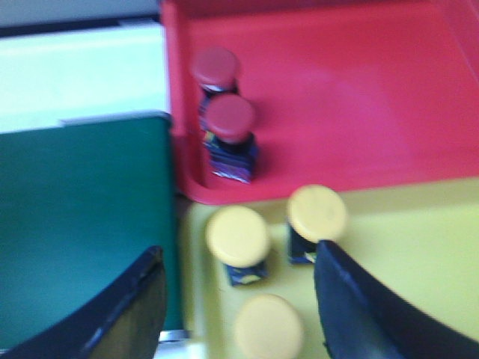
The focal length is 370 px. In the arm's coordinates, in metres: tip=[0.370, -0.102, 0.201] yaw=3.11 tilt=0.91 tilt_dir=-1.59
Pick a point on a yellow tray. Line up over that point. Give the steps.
Yellow tray: pixel (405, 253)
Where the gripper would land: (252, 326)
Offset right in the image ≈ 0.124 m
Offset up in the image ≈ 0.064 m
Image right, in the arm's axes = (cos(yaw), sin(yaw)) = (cos(3.11), sin(3.11)) = (-1.000, 0.032)
Image up, in the arm's axes = (-sin(yaw), cos(yaw)) = (-0.032, -1.000)
Move = offset right × image right + offset up × image up = 0.124 × (-1.000, 0.032) + 0.064 × (-0.032, -1.000) = (-0.126, -0.060) m
Target = tip + move = (0.370, -0.102) + (-0.126, -0.060) = (0.244, -0.162) m
Distance to move = √((-0.126)² + (-0.060)²) = 0.140 m
Lined up to begin with (within 0.02 m)? 0.140 ≥ 0.02, so no
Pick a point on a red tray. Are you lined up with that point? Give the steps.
Red tray: pixel (360, 97)
Where the gripper would land: (252, 326)
Offset right in the image ≈ 0.115 m
Offset up in the image ≈ 0.220 m
Image right, in the arm's axes = (cos(yaw), sin(yaw)) = (cos(3.11), sin(3.11)) = (-1.000, 0.032)
Image up, in the arm's axes = (-sin(yaw), cos(yaw)) = (-0.032, -1.000)
Move = offset right × image right + offset up × image up = 0.115 × (-1.000, 0.032) + 0.220 × (-0.032, -1.000) = (-0.122, -0.216) m
Target = tip + move = (0.370, -0.102) + (-0.122, -0.216) = (0.248, -0.318) m
Distance to move = √((-0.122)² + (-0.216)²) = 0.248 m
Lined up (within 0.02 m)? 0.248 ≥ 0.02, so no
